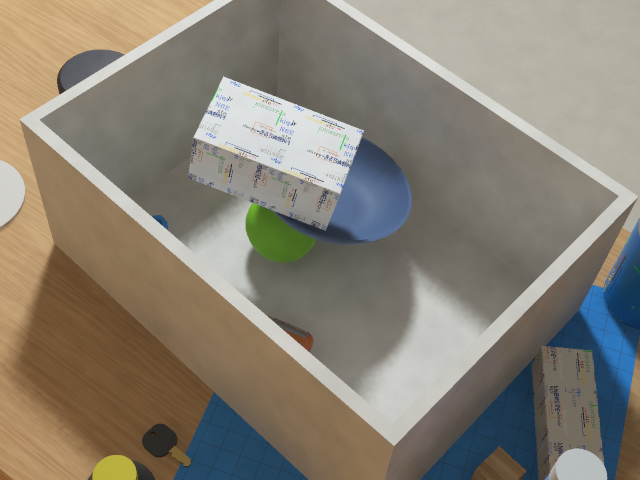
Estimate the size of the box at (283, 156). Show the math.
Real span ≈ 12.3 cm
Endpoints: (200, 125), (345, 180)
Apparent span = √((345 − 200)² + (180 − 125)²) = 155 px
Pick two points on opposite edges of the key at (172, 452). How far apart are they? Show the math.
Real span ≈ 4.5 cm
Endpoints: (149, 429), (186, 466)
Apparent span = √((186 − 149)² + (466 − 429)²) = 52 px
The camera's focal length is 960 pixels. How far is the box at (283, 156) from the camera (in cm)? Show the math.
Depth = focal length × real span / apparent span = 960 × 12.3 / 155 = 76.2 cm
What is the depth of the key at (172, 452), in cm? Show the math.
Depth = focal length × real span / apparent span = 960 × 4.5 / 52 = 83.1 cm
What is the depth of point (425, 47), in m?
2.253
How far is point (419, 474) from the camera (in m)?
0.778
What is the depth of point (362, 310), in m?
0.887
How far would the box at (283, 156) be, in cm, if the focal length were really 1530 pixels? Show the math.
Depth = focal length × real span / apparent span = 1530 × 12.3 / 155 = 121.4 cm
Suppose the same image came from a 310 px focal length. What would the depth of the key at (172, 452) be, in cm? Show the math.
Depth = focal length × real span / apparent span = 310 × 4.5 / 52 = 26.8 cm
